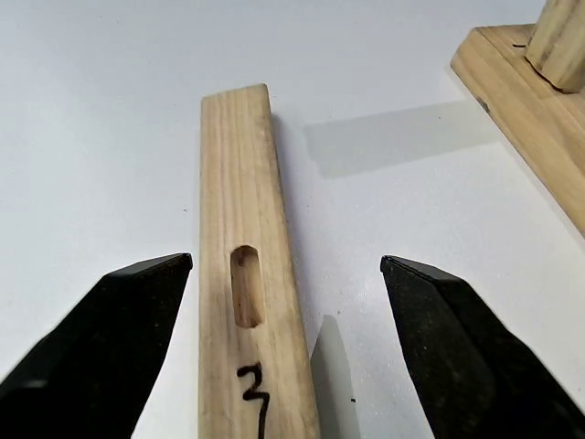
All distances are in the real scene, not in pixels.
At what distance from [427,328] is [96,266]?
13.9cm

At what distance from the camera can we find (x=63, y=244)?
13.3 centimetres

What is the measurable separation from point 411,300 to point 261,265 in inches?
2.27

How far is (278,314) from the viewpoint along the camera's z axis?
0.339 ft

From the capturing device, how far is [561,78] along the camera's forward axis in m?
0.150

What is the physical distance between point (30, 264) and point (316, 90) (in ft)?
0.598

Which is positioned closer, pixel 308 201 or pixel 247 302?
pixel 247 302

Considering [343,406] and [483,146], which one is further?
[483,146]

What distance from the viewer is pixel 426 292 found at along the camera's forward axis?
0.070 meters

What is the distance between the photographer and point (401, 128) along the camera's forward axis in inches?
6.63

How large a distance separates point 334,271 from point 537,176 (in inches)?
5.34

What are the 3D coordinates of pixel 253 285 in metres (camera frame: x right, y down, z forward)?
(-0.016, 0.019, 0.111)

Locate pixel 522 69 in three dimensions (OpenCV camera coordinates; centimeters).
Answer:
(13.4, -9.9, 16.0)

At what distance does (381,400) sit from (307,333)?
0.037m

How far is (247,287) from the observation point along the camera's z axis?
0.365 feet

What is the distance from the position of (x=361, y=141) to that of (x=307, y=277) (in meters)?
0.090

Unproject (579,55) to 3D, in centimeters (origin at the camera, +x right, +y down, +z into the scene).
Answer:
(14.8, -9.5, 13.8)

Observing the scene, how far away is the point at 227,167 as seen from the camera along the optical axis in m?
0.134

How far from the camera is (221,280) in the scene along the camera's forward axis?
11.0 centimetres

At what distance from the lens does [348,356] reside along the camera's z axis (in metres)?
0.113

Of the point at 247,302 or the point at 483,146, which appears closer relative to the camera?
the point at 247,302
